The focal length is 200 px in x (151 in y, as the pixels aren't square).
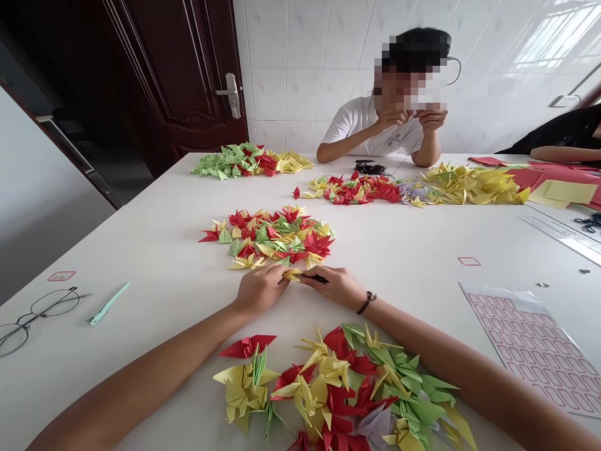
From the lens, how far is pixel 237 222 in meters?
0.489

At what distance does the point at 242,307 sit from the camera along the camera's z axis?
0.281m

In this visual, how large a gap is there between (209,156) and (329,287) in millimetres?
940

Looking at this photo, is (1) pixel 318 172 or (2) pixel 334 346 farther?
(1) pixel 318 172

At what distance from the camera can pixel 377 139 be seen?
964 mm

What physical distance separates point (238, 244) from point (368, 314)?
0.282 m

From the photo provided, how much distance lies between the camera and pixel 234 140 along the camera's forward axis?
1.707 metres

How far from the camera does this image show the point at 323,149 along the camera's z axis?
89.2cm

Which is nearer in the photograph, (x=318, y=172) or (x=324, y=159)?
(x=318, y=172)

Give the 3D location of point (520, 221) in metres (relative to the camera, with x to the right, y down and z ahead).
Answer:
(0.660, -0.015, 0.653)

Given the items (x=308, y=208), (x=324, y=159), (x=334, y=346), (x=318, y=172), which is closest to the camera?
(x=334, y=346)

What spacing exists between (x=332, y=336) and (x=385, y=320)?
81mm

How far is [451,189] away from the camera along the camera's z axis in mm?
716

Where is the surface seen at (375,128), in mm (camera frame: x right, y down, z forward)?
(254, -444, 705)

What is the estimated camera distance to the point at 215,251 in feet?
1.379

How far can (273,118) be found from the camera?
5.460 feet

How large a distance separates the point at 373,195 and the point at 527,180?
0.631 meters

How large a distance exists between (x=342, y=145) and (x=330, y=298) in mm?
791

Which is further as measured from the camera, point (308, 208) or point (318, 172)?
point (318, 172)

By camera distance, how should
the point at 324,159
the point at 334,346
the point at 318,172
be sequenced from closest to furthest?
the point at 334,346 < the point at 318,172 < the point at 324,159

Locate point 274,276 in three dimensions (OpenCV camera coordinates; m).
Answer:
(-0.041, 0.103, 0.298)

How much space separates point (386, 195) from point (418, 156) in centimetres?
41.5

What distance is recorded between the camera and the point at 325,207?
600 mm
